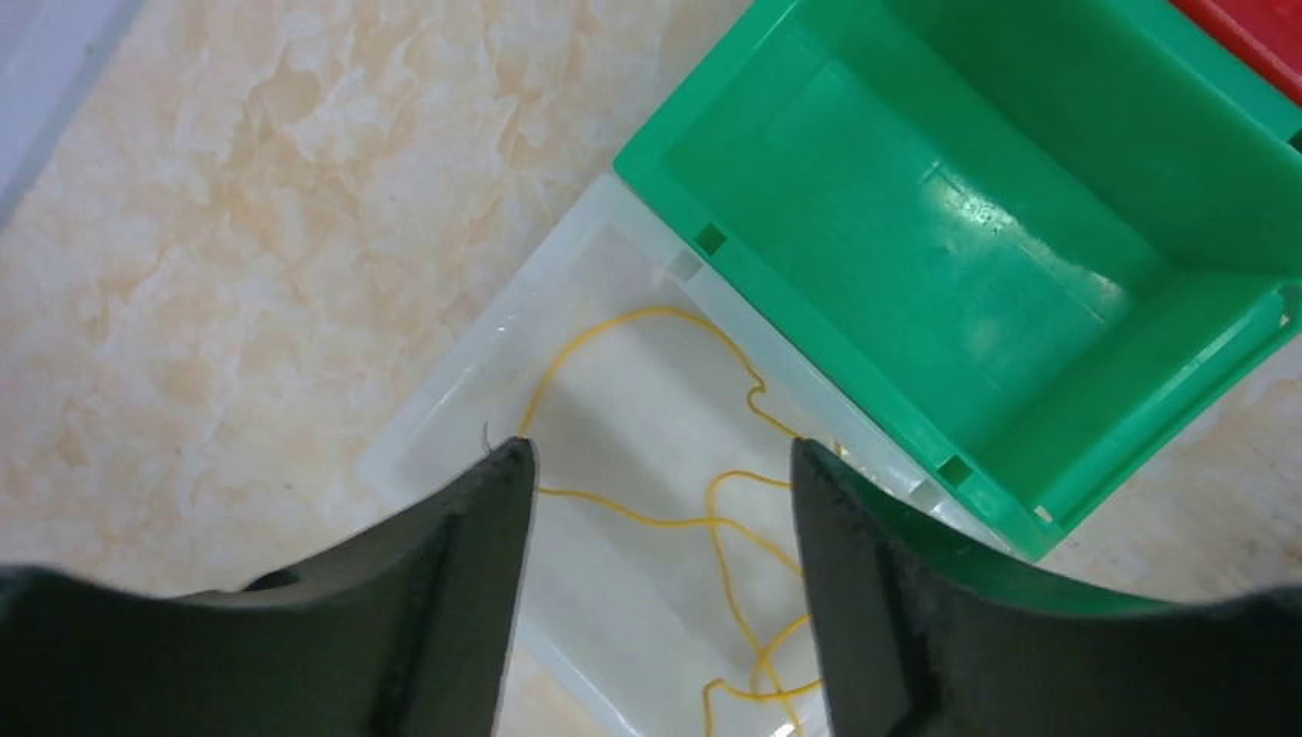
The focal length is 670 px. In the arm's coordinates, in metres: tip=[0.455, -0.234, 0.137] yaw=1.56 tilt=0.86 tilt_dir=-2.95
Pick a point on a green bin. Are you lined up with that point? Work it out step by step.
Green bin: pixel (921, 201)
Where the gripper would land if lowered vertically: (727, 409)
Error right in the picture ≈ 0.071 m
Error up in the picture ≈ 0.077 m
Picture right, in the arm's axes = (cos(yaw), sin(yaw)) = (cos(1.56), sin(1.56)) = (0.011, 1.000)
Picture up, in the arm's axes = (-sin(yaw), cos(yaw)) = (-1.000, 0.011)
Move = error right × picture right + error up × picture up = 0.071 × (0.011, 1.000) + 0.077 × (-1.000, 0.011) = (-0.076, 0.072) m
Target = tip + move = (0.455, -0.234) + (-0.076, 0.072) = (0.379, -0.162) m
Length of the move = √((-0.076)² + 0.072²) = 0.105 m
Lined up (within 0.02 m)? 0.105 ≥ 0.02, so no
